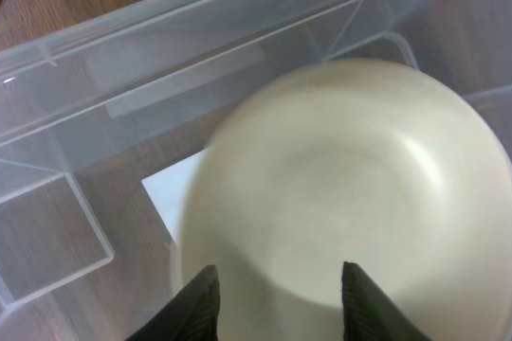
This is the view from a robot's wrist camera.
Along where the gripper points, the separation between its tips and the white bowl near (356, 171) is 13.3cm.
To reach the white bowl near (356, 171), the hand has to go right.
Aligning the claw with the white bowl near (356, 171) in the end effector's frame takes 6.0cm to the right and 2.4cm down.
